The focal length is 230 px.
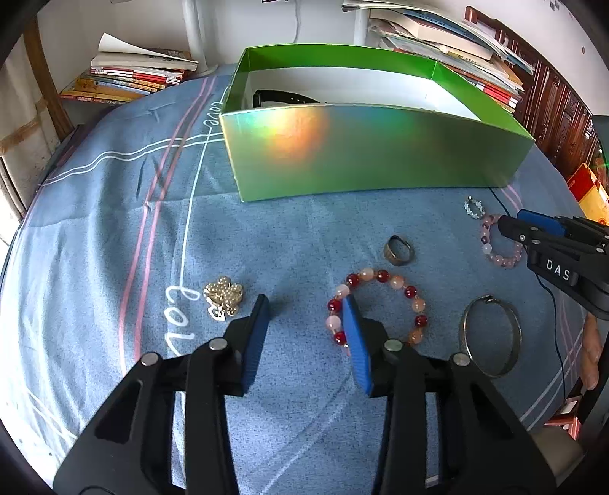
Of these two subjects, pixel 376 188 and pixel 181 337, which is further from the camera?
pixel 376 188

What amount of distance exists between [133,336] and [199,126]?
23.3cm

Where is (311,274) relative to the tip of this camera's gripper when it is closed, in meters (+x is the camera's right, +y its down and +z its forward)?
(0.004, -0.015, 0.010)

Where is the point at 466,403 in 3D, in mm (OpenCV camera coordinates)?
(46, 46, 43)

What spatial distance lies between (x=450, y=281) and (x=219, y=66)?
0.592 m

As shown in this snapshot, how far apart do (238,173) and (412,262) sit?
128 mm

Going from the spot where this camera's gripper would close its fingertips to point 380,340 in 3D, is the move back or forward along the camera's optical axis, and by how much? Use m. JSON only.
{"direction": "back", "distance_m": 0.051}

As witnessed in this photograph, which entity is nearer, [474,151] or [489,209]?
[474,151]

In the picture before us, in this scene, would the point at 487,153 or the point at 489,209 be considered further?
the point at 489,209

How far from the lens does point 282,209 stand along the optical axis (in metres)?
0.166

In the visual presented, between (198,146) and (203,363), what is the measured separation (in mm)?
216

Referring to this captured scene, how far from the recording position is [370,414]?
0.096 meters

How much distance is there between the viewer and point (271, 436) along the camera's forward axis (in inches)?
3.54

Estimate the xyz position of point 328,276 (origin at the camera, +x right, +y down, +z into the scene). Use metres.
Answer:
(0.015, 0.021, 0.140)

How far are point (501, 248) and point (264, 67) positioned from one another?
33.0 cm

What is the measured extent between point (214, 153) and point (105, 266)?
14.4 centimetres

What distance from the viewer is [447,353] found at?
0.111 meters

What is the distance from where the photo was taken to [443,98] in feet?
0.822

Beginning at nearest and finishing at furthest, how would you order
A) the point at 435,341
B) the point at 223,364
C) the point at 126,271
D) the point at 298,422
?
1. the point at 223,364
2. the point at 298,422
3. the point at 435,341
4. the point at 126,271

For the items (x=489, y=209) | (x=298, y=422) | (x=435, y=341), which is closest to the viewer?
(x=298, y=422)

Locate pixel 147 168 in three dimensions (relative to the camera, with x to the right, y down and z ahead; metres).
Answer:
(-0.165, -0.077, 0.198)

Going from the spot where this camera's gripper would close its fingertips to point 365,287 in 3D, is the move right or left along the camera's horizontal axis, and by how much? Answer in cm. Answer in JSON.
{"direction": "right", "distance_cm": 3.7}

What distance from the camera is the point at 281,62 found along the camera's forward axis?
233 millimetres

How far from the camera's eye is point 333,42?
16.05 inches

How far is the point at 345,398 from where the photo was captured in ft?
0.334

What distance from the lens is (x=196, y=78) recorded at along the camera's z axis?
0.356 meters

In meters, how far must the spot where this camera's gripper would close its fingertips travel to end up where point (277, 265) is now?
0.029
